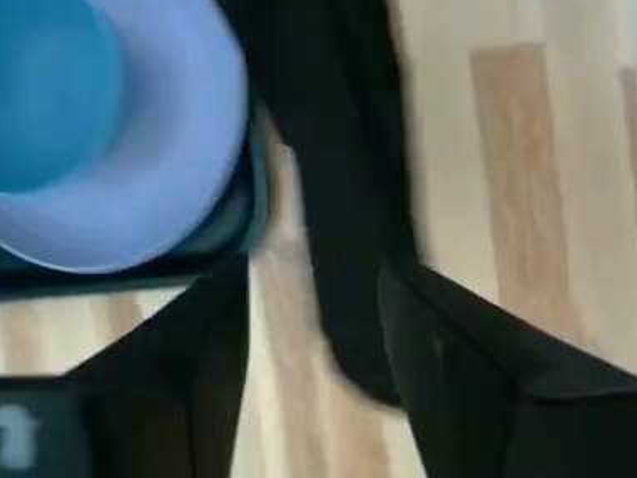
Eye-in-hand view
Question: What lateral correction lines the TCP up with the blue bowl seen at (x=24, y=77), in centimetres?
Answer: 19.3 centimetres left.

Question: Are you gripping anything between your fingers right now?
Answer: No, nothing appears to be held between my fingers.

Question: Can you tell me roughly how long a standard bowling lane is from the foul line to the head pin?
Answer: A standard bowling lane is about 18 metres, or 60 feet, from the foul line to the head pin.

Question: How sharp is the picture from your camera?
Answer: The picture is quite blurry, with soft edges throughout.

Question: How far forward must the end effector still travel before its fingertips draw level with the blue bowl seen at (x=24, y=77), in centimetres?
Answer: 30.5 centimetres.

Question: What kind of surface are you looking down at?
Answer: It is a wooden surface made of light and darker brown strips.

